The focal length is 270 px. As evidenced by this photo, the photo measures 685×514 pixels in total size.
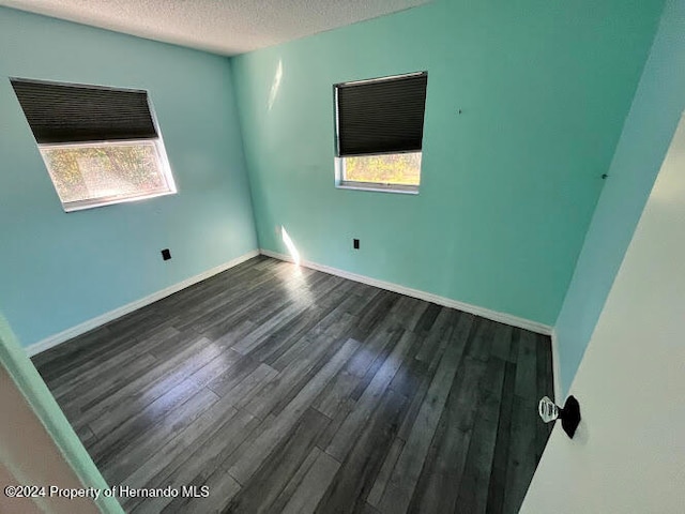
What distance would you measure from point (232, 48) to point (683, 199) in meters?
3.28

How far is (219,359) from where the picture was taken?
1.99 m

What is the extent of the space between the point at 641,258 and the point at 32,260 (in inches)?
127

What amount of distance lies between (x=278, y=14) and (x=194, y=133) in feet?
4.76

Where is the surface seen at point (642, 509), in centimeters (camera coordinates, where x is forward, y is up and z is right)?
(39, -36, 43)

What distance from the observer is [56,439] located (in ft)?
1.34

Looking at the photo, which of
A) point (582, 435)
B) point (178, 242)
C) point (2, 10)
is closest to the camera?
point (582, 435)

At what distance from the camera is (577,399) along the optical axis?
1.98ft

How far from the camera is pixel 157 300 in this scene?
2.77 m

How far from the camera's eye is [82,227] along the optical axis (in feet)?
7.25

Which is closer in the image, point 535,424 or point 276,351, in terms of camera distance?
point 535,424

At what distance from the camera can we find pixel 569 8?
148 centimetres

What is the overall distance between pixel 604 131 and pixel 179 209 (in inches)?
135

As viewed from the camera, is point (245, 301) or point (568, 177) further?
point (245, 301)

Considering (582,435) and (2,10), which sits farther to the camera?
(2,10)

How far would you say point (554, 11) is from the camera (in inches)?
59.8

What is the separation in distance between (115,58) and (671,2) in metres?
3.44

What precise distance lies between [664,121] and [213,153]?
3.34 metres

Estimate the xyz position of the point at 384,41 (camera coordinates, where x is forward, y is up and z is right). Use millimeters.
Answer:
(2041, 1627, 319)

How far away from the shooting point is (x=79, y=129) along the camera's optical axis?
2102 millimetres

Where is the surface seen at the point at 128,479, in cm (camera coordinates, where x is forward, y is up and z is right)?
(129, -106, -102)

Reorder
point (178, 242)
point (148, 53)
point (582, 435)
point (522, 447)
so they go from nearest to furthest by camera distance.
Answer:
point (582, 435) → point (522, 447) → point (148, 53) → point (178, 242)

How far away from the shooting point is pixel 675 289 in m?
0.39
